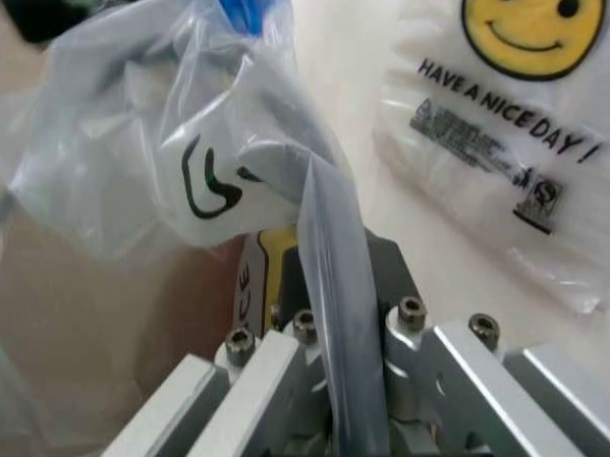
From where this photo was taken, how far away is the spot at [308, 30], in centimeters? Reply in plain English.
The spot at [308, 30] has a depth from the camera of 63.7 cm.

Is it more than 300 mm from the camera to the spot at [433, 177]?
Yep

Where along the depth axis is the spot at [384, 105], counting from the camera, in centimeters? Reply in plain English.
From where the picture was taken, the spot at [384, 105] is about 48.3 cm away.

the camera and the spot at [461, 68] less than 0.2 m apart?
Nope

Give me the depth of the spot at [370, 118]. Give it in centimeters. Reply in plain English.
From the viewpoint of this photo, the spot at [370, 118] is 54.2 cm away.

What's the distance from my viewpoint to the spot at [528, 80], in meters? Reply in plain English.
The range from the camera to the spot at [528, 80] is 0.336 m.

